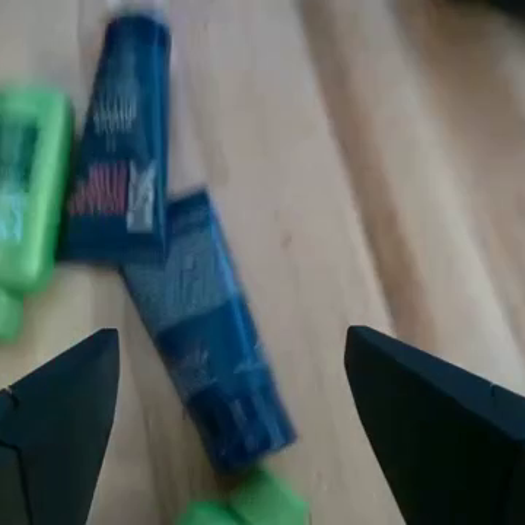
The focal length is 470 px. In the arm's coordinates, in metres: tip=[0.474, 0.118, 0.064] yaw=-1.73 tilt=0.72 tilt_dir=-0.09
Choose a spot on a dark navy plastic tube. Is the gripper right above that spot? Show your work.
Dark navy plastic tube: at (188, 296)
Spot straight below the gripper: (238, 368)
Gap right in the picture: about -0.016 m
Gap up in the picture: about 0.025 m
Picture right, in the arm's axes = (cos(yaw), sin(yaw)) = (cos(-1.73), sin(-1.73)) = (-0.159, -0.987)
Picture up, in the arm's axes = (-sin(yaw), cos(yaw)) = (0.987, -0.159)
Move = gap right * picture right + gap up * picture up = -0.016 * (-0.159, -0.987) + 0.025 * (0.987, -0.159) = (0.027, 0.012) m
Goal = tip + move = (0.474, 0.118) + (0.027, 0.012) = (0.501, 0.130) m
Length of the move = sqrt(0.027^2 + 0.012^2) = 0.030 m
Lined up (within 0.02 m)? 0.030 >= 0.02, so no
